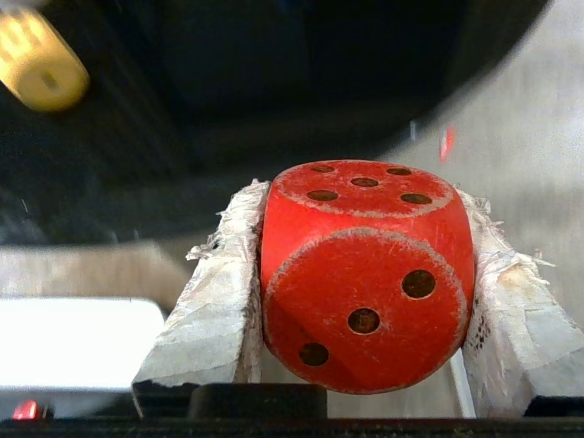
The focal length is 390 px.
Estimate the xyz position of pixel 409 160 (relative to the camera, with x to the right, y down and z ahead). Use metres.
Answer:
(0.227, -0.111, 0.741)

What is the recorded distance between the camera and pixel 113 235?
0.290 meters

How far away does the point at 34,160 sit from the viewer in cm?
32.2

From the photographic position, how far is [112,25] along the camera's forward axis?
1.209 feet

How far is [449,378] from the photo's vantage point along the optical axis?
60.2cm

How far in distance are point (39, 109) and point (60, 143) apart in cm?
4.3

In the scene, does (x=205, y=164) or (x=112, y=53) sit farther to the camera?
(x=112, y=53)

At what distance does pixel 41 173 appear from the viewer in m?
0.317

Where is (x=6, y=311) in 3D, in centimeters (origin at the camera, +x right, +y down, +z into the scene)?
(-37.6, 12.2, 54.7)

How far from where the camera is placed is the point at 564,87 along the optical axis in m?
0.760

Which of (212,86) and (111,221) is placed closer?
(111,221)

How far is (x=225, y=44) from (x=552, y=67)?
0.761 m

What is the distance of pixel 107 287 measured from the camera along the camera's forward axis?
2.416 feet

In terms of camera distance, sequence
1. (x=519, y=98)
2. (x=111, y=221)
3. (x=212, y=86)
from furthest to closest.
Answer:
(x=519, y=98)
(x=212, y=86)
(x=111, y=221)

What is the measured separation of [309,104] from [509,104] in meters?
0.633

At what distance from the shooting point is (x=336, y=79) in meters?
0.318

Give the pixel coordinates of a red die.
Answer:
[365,274]

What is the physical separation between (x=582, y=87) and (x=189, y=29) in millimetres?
800
